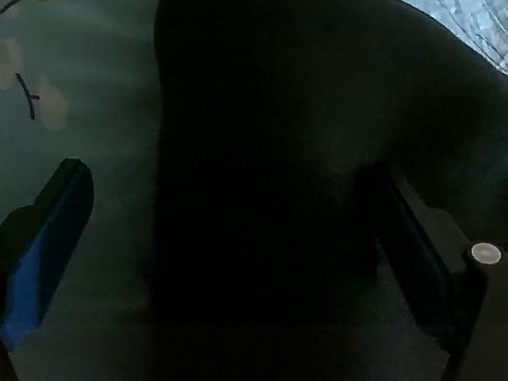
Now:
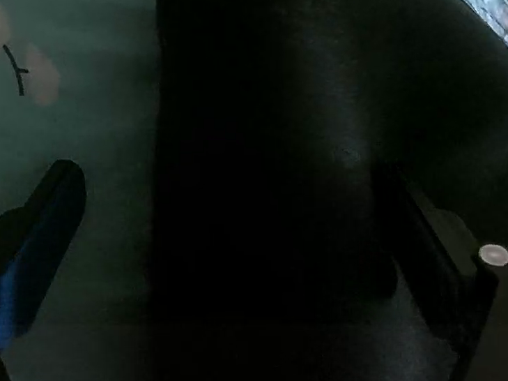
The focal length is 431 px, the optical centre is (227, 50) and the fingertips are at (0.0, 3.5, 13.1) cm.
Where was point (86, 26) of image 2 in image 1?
[92, 58]
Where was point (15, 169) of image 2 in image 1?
[26, 185]
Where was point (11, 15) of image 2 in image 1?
[24, 47]
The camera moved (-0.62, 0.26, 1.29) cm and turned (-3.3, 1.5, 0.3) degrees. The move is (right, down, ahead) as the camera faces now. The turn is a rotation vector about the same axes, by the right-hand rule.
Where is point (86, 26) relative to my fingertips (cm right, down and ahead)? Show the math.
Match in image 1: (92, 58)
Lens distortion: small
Without the rotation = (92, 58) rotated by (3.3, -1.5, -0.3) degrees = (79, 34)
Shift in y = 34 - 26 = 8 px, too small to triangulate
Estimated depth: about 14.3 cm
Right of the camera: about -4.9 cm
Down from the camera: about -0.8 cm
From the fingertips = (right, down, depth) - fingertips = (-4.9, -0.8, 14.3) - (0.0, 3.5, 13.1) = (-4.9, -4.3, 1.2) cm
Is that point where the fingertips would close? no
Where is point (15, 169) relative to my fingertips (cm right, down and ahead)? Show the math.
Match in image 1: (26, 185)
Lens distortion: too large to triangulate
Estimated depth: about 11.5 cm
Right of the camera: about -6.4 cm
Down from the camera: about 3.6 cm
From the fingertips = (right, down, depth) - fingertips = (-6.4, 3.6, 11.5) - (0.0, 3.5, 13.1) = (-6.4, 0.1, -1.6) cm
Is that point where the fingertips would close? no
